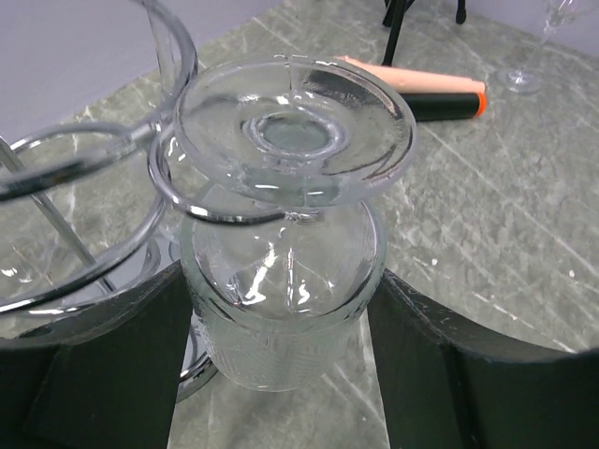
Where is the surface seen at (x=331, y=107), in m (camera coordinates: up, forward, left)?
(0.035, 0.107, -0.010)

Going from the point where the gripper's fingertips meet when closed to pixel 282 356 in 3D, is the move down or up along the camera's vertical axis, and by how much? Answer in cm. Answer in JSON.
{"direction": "down", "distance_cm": 2.7}

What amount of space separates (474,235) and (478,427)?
0.361m

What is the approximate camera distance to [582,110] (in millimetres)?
543

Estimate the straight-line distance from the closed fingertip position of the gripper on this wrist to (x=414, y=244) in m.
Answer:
0.256

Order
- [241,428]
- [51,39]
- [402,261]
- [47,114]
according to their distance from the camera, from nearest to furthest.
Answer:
[241,428] < [402,261] < [51,39] < [47,114]

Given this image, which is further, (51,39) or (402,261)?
(51,39)

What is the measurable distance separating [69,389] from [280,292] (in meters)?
0.060

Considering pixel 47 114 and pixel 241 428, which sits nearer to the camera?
pixel 241 428

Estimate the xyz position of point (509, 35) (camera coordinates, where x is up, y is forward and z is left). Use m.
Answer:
(0.354, 0.669, -0.390)

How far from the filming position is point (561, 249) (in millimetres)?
386

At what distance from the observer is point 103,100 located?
0.466 meters

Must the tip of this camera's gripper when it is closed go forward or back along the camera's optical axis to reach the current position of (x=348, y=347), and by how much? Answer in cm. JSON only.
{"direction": "forward", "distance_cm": 15.6}

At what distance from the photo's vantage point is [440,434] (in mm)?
75

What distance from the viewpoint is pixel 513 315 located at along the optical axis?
336mm

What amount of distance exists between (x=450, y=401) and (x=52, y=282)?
349mm

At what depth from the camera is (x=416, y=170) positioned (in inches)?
17.19

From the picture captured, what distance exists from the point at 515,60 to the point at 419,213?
42.0cm

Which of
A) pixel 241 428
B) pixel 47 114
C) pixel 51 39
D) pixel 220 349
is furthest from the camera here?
pixel 47 114

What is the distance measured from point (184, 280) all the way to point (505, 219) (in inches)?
15.22

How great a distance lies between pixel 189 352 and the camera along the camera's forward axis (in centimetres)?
27.5

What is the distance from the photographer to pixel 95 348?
74 mm

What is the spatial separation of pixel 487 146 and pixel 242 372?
458 millimetres

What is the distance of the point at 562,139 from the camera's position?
0.497 m

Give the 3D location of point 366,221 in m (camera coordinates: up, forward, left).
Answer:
(0.002, 0.124, -0.023)

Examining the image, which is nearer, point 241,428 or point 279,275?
point 279,275

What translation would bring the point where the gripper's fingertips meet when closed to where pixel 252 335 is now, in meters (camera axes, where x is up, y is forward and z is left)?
(-0.017, -0.032, 0.009)
